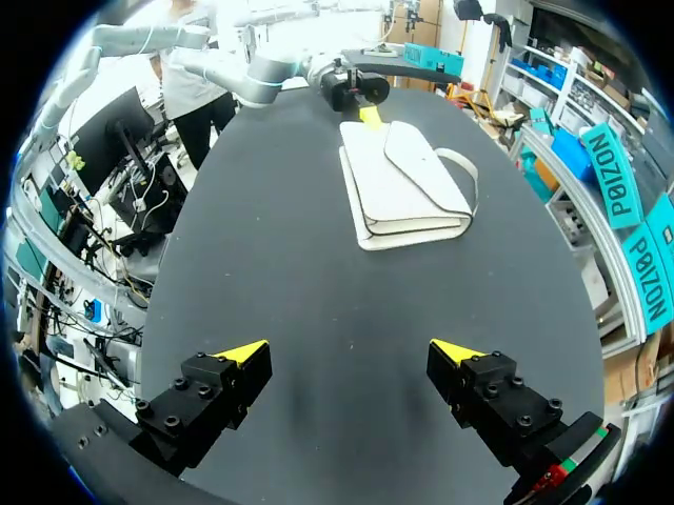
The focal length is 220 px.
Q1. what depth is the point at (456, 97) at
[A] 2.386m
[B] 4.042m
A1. A

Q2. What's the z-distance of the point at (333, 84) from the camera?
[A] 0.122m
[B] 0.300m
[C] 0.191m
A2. B

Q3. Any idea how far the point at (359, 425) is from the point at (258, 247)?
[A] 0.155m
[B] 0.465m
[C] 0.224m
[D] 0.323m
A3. C

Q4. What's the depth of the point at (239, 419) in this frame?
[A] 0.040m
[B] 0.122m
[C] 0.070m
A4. C

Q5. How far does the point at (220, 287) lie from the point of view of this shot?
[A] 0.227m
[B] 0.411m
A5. A

